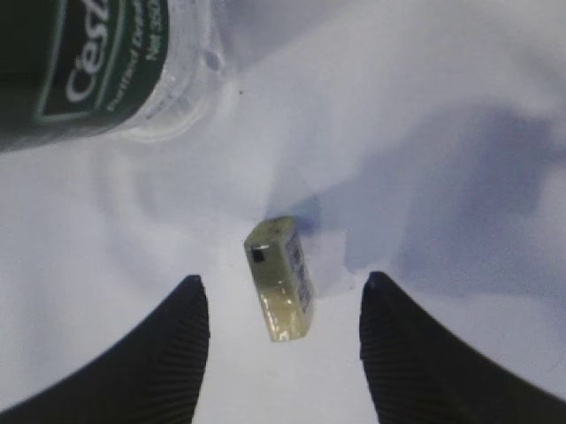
The camera is separated from the spot at pixel (18, 155) by 6.4 inches.
The eraser seen at (280, 279) is at a depth of 5.0 inches.
Weighing the spot at pixel (403, 72) against the spot at pixel (119, 243) for camera distance, the nearer is the spot at pixel (403, 72).
